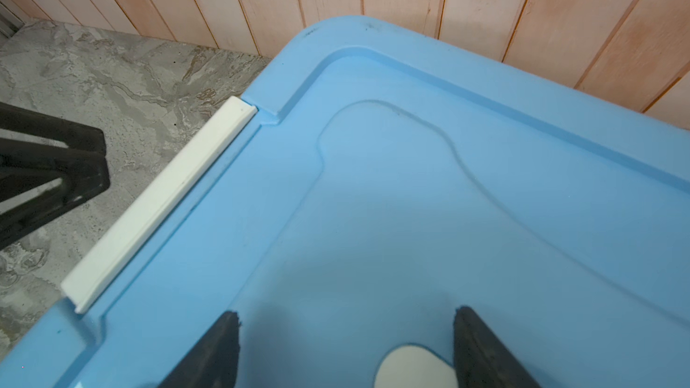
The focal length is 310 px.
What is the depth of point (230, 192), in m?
0.128
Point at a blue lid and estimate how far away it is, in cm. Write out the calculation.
Location: (424, 183)
Endpoints: (382, 22), (382, 359)
Span in pixels = 359 - 22 = 337 px
True span ≈ 13.0 cm
Depth = focal length · true span / span in pixels = 310 · 13.0 / 337 = 12.0 cm
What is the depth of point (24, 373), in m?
0.101
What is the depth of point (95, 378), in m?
0.101
